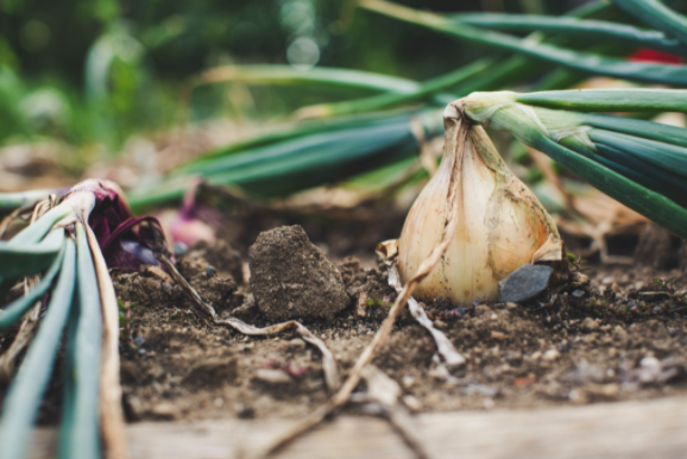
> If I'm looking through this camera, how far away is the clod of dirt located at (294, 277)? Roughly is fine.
Its depth is about 36 cm.
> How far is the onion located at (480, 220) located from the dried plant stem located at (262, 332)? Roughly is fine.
Around 12 cm, point to point.
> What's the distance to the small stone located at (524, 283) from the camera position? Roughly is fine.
Around 33 cm.
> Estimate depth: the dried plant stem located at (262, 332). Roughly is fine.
The depth is 34 cm.
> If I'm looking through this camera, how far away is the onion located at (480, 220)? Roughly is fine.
Maybe 33 cm.
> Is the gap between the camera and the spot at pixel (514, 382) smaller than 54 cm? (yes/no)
yes
